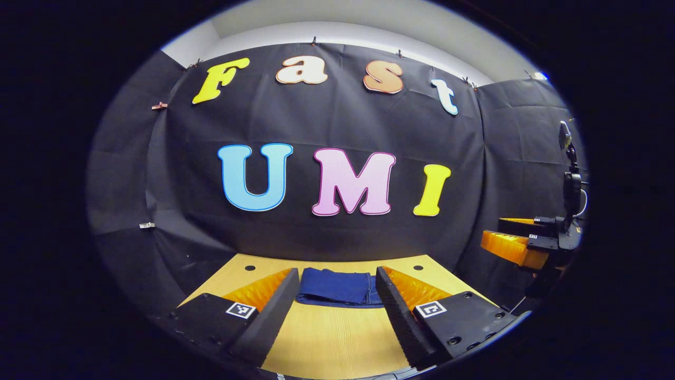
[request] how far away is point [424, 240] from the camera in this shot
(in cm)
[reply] 86.4
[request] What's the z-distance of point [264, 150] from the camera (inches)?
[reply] 27.0
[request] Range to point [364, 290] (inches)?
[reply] 22.1
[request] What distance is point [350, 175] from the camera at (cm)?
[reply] 74.9
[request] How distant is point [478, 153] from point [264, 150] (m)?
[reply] 1.350
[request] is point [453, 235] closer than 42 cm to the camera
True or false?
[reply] false
